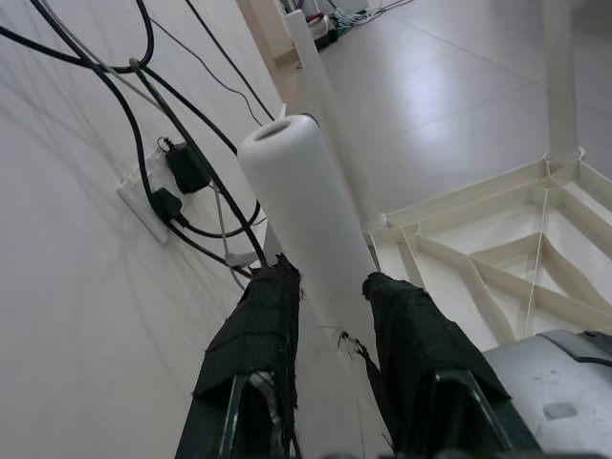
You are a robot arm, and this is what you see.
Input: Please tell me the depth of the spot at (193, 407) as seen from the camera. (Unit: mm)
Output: The spot at (193, 407) sits about 63 millimetres away.
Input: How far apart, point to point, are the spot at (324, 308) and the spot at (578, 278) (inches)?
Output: Roughly 18.8 inches.
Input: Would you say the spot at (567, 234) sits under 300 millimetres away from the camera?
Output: no
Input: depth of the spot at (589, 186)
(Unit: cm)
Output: 58.4 centimetres from the camera.
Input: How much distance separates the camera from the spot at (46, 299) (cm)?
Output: 28.0 centimetres.
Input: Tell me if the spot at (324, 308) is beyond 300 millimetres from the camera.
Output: no
